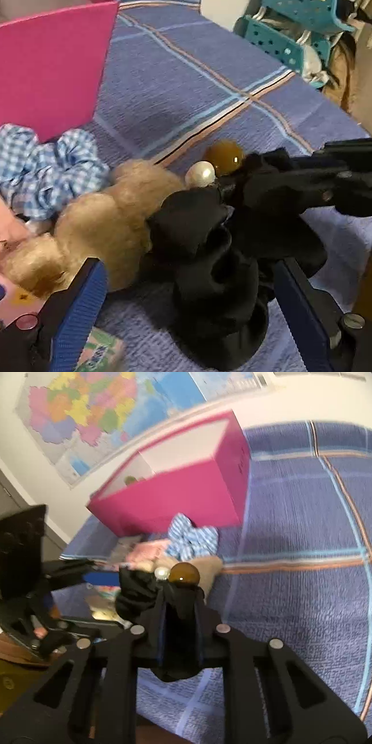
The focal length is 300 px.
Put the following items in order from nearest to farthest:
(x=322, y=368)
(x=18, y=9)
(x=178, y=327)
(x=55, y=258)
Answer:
1. (x=322, y=368)
2. (x=55, y=258)
3. (x=178, y=327)
4. (x=18, y=9)

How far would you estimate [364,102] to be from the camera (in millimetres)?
1134

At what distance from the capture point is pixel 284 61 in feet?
2.542

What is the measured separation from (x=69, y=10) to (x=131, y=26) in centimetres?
24.5

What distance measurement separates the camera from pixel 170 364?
142 mm

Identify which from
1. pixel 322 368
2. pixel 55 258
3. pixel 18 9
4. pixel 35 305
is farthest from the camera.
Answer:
pixel 18 9

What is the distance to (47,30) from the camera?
5.29 inches

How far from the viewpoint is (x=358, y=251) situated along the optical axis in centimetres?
23.2

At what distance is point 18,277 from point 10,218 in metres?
0.051

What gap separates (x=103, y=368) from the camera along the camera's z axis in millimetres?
91

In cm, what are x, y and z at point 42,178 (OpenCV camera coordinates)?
(-8.6, -0.4, 16.4)

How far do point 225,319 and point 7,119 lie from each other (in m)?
0.169

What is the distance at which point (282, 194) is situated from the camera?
5.11 inches

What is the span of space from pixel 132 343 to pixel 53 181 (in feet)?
0.337

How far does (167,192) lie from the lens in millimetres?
163

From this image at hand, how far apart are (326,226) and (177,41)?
0.289 metres

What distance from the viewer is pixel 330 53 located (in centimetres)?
93.5

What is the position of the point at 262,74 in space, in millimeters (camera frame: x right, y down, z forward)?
(103, -151, 374)

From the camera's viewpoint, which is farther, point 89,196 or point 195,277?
point 89,196

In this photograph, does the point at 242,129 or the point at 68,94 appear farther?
the point at 242,129

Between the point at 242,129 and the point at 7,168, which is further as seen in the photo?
the point at 242,129

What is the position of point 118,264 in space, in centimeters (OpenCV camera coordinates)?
(-3.4, 3.9, 14.4)

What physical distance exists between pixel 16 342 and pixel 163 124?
21.5 centimetres
